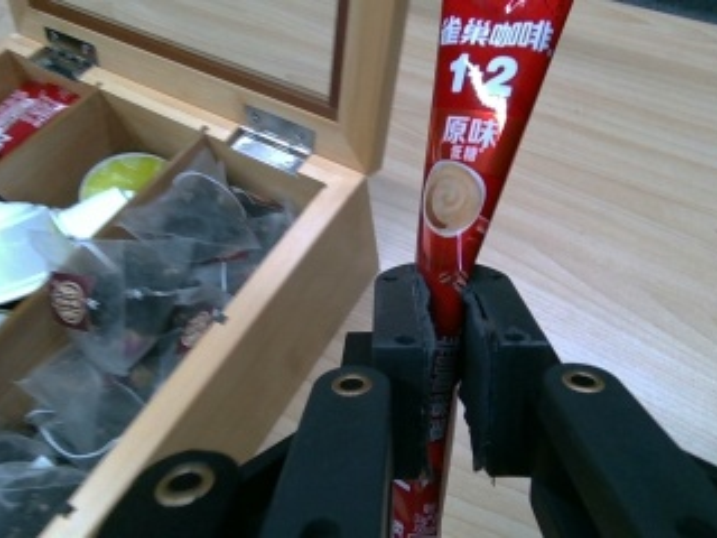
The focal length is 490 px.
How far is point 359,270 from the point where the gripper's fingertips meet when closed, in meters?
0.131

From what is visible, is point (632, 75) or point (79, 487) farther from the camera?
point (632, 75)

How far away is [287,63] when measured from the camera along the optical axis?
36.2cm

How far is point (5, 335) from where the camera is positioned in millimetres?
183

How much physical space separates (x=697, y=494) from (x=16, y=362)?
0.214 m

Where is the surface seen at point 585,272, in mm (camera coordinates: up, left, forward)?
(-2, -120, 248)

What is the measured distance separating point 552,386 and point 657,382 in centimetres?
18.9

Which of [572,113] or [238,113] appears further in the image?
[572,113]

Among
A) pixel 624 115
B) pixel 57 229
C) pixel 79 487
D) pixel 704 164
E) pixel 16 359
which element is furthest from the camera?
pixel 624 115

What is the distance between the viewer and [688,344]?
0.222m

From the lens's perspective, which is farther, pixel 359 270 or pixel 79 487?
pixel 359 270

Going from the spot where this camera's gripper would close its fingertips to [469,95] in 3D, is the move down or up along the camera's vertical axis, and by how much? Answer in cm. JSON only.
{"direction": "up", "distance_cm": 3.5}

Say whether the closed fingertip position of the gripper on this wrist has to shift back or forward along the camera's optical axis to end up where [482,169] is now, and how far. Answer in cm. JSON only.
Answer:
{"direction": "back", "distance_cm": 3.0}

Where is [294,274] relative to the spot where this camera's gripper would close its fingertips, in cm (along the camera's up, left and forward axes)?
(0.4, 4.2, 7.4)

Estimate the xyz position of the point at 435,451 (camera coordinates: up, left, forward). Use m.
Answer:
(-0.035, -0.015, 0.092)

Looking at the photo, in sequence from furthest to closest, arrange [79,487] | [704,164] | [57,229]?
[704,164]
[57,229]
[79,487]

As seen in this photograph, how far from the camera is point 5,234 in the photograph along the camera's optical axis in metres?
0.207

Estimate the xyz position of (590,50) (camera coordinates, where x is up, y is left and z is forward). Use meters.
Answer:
(0.158, -0.168, 0.338)

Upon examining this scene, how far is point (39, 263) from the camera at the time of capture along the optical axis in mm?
211

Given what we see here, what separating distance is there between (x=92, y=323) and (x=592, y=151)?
10.97 inches

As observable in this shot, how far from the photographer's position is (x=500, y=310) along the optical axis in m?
0.083

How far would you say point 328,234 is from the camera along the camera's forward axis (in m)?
0.196

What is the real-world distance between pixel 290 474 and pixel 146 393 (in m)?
0.151

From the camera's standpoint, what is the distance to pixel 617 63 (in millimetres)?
328

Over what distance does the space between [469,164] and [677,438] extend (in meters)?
0.193

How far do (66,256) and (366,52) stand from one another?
0.434ft

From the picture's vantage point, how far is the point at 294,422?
227 millimetres
